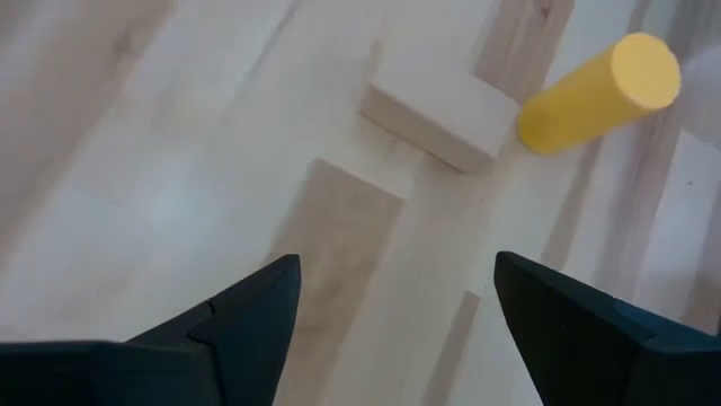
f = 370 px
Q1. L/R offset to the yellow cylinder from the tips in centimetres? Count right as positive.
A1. +8.4

